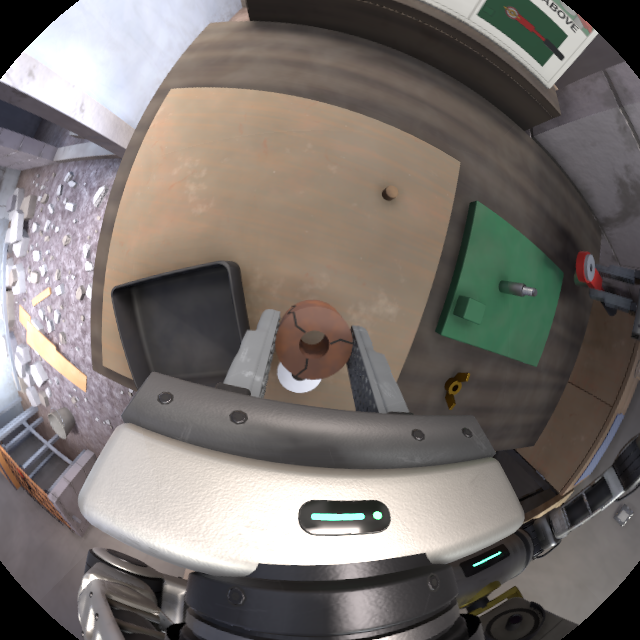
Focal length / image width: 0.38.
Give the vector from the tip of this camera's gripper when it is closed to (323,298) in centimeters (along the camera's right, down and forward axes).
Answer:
(0.8, -2.9, 8.8)

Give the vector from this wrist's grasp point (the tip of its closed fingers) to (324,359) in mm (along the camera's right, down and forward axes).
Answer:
(7, 15, -15)

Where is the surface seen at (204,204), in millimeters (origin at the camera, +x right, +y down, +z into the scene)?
(-118, -118, 208)

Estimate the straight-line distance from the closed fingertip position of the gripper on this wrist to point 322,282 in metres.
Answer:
0.096

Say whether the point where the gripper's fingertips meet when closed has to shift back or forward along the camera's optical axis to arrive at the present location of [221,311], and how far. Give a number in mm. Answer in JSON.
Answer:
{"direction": "forward", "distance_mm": 78}

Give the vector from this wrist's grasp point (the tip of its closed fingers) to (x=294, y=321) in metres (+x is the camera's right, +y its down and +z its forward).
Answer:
(-0.010, -0.007, -0.022)

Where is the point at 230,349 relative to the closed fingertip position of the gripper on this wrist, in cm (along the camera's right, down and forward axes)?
(-9.0, 2.4, 8.7)

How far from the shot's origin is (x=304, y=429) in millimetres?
57

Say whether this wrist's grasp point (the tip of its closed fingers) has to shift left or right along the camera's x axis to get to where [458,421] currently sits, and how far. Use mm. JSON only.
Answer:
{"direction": "right", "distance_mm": 52}

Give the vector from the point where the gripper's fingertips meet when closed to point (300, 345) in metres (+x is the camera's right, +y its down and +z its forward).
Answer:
(-0.008, 0.008, -0.008)

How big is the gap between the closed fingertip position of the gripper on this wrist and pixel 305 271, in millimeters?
98

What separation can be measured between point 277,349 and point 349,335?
1.63 inches

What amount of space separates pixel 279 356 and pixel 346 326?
4.2 centimetres

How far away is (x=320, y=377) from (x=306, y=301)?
0.155 feet

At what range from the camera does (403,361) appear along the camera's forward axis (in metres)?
0.265

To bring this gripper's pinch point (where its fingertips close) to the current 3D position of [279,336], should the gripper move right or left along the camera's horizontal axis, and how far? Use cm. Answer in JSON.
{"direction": "left", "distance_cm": 1.8}

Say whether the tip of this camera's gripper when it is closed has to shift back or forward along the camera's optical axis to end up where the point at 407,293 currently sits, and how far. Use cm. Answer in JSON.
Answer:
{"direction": "forward", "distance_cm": 9.5}

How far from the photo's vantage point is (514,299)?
25.1 centimetres

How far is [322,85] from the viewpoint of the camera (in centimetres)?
19.1

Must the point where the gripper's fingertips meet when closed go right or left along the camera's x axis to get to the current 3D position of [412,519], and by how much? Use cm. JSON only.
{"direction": "right", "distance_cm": 2.4}
